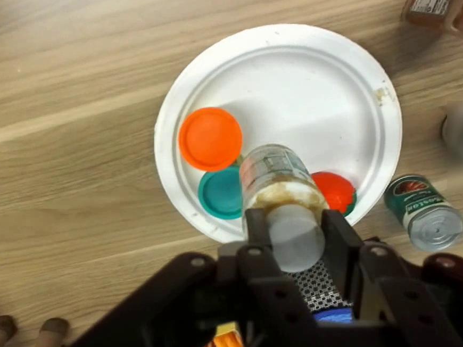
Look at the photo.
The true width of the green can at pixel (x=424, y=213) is 4.5cm.
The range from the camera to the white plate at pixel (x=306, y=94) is 34.5cm.
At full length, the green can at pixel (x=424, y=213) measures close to 7.6cm.
